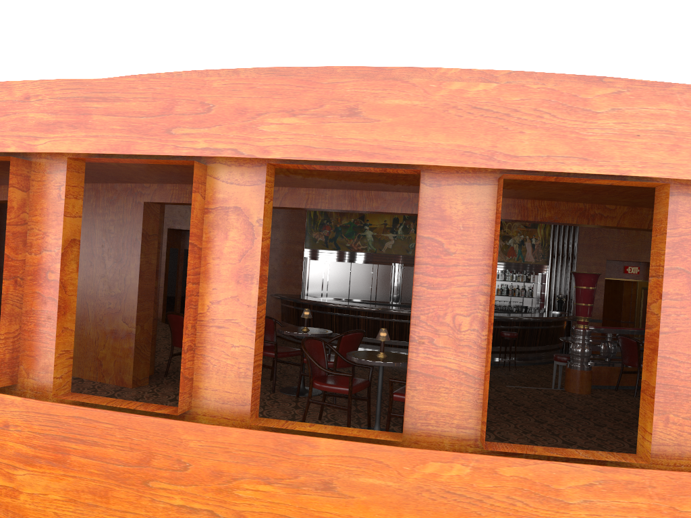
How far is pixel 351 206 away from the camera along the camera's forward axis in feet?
19.2

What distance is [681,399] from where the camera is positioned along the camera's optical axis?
127 inches

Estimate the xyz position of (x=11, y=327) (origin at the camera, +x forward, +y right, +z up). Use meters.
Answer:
(3.78, -2.11, -0.38)

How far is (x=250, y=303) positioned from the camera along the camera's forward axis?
346cm

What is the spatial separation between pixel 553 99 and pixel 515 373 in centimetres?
934

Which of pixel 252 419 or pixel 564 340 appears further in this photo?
pixel 564 340

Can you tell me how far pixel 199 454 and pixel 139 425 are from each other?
15.5 inches

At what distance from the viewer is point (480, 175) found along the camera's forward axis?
3269 millimetres

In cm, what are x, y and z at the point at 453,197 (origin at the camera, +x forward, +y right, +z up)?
(328, 59, 38)

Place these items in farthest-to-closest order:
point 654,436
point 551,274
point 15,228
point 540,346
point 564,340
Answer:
point 551,274
point 540,346
point 564,340
point 15,228
point 654,436

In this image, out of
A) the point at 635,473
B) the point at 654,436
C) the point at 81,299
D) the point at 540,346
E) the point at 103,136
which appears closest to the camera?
the point at 635,473

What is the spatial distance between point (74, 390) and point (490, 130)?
17.2 ft

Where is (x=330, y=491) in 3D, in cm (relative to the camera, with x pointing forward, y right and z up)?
(315, -8, -118)

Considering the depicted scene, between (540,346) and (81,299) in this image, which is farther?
(540,346)

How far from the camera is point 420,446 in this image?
330cm

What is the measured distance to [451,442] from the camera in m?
3.29

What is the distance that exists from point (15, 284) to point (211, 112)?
174 centimetres

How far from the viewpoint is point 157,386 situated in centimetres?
673

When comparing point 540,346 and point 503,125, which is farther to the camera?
point 540,346

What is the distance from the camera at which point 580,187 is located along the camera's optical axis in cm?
467

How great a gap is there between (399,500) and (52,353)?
2.33 metres

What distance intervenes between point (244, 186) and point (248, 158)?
161 millimetres

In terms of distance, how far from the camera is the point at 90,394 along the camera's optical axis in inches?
243
